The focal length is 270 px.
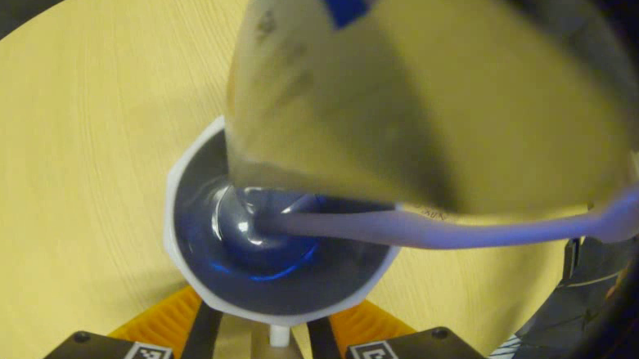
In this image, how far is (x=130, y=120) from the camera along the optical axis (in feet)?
0.588

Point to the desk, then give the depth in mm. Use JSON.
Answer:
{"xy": [65, 159], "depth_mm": 153}

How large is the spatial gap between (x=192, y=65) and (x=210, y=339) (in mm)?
255

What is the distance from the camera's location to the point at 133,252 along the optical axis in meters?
0.159

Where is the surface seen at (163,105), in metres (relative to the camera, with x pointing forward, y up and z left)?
(0.192, 0.076, 0.137)

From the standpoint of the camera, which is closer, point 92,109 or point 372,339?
point 372,339

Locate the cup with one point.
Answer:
(195, 266)

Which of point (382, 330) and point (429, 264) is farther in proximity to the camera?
point (429, 264)

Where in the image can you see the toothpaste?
(392, 78)

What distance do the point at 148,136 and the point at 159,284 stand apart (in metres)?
0.143

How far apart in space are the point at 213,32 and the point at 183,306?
11.20 inches

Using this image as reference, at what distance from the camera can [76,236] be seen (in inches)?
5.75

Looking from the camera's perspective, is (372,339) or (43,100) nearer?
(372,339)

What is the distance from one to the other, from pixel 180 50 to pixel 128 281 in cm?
26.0

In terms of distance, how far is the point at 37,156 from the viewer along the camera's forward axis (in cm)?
14.3

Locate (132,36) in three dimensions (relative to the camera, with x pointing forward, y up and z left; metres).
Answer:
(0.196, 0.190, 0.203)

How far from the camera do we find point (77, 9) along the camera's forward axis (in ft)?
0.601

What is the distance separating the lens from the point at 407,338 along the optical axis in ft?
0.249

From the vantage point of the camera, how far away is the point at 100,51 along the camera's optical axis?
0.599 ft

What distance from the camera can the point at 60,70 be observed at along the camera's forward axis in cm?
16.6
